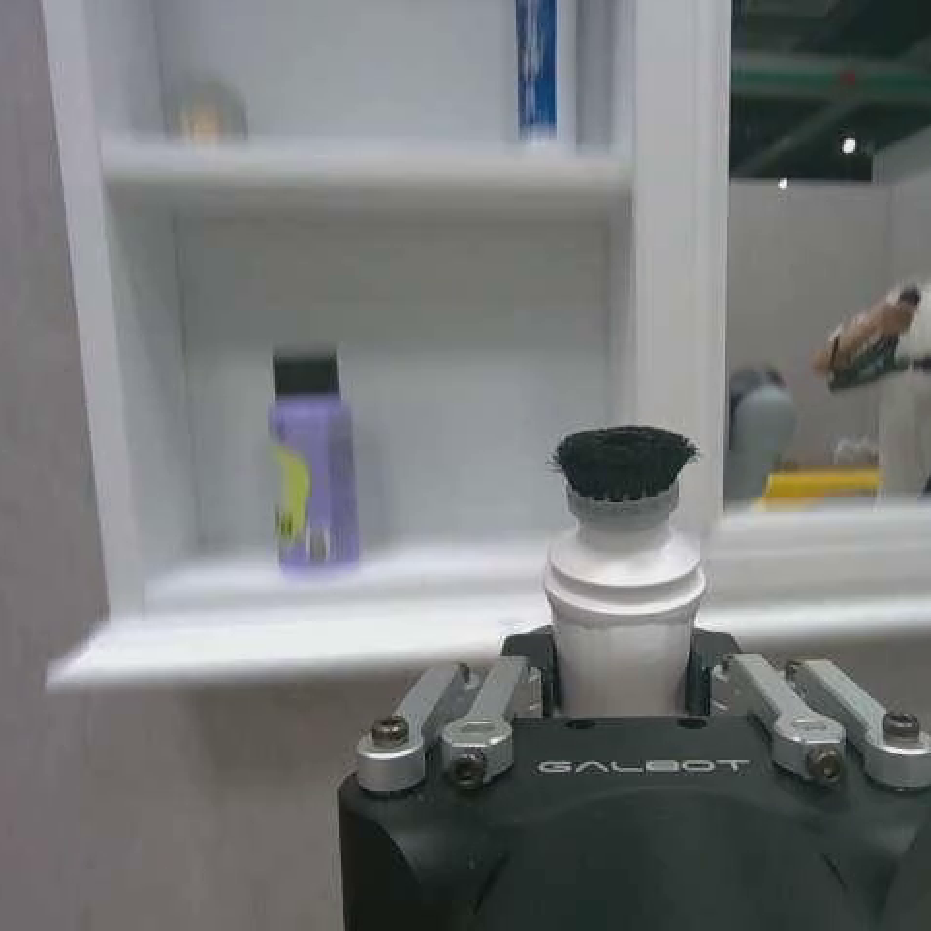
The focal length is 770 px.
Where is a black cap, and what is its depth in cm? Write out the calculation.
Position in the image: (301, 373)
Edge pixels: (274, 374), (338, 374)
Span in pixels = 338 - 274 = 64 px
Physical span: about 3.2 cm
Depth = focal length * physical span / span in pixels = 770 * 3.2 / 64 = 38.5 cm
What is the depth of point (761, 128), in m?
0.418
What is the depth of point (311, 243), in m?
0.453
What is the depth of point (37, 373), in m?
0.443
